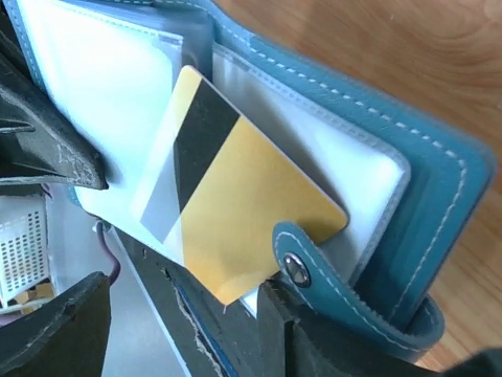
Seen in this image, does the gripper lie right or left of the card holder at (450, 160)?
Left.
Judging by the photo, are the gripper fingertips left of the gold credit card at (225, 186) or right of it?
Left.
